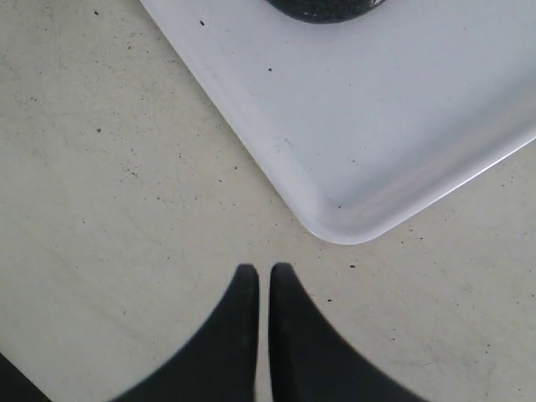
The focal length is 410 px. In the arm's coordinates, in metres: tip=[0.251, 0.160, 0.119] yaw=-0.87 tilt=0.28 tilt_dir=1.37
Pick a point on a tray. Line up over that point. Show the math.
Tray: pixel (369, 115)
Going straight down, the gripper lands at: (298, 211)
Error right in the image ~ 0.038 m
Error up in the image ~ 0.056 m
Image right, in the arm's axes = (cos(yaw), sin(yaw)) = (cos(-0.87), sin(-0.87)) = (0.645, -0.764)
Image up, in the arm's axes = (-sin(yaw), cos(yaw)) = (0.764, 0.645)
Move = error right * image right + error up * image up = 0.038 * (0.645, -0.764) + 0.056 * (0.764, 0.645) = (0.067, 0.007) m
Goal = tip + move = (0.251, 0.160) + (0.067, 0.007) = (0.318, 0.167) m
Distance to move = sqrt(0.067**2 + 0.007**2) = 0.067 m
Already lined up (within 0.02 m)? 0.067 >= 0.02, so no
